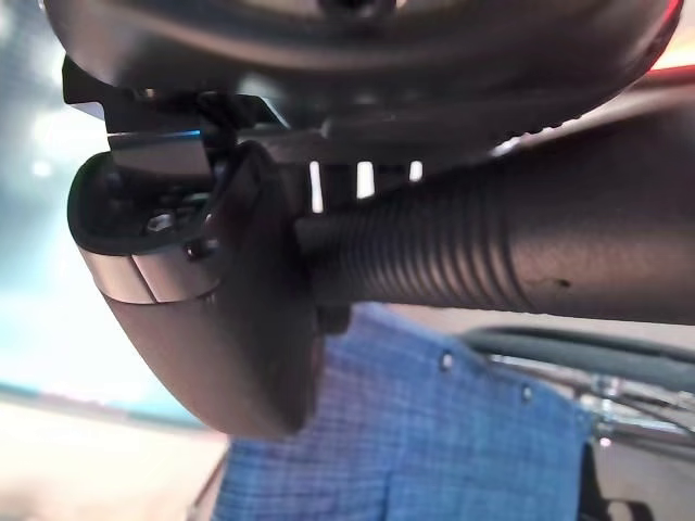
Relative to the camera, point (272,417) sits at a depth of 8.1 centimeters.
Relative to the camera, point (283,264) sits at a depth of 7.2 centimeters.
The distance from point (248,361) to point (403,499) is 17.6 centimeters.
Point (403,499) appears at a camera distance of 19.1 centimeters.
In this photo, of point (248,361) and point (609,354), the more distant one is point (609,354).
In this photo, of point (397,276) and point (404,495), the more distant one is point (404,495).
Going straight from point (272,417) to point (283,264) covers 3.9 centimeters.
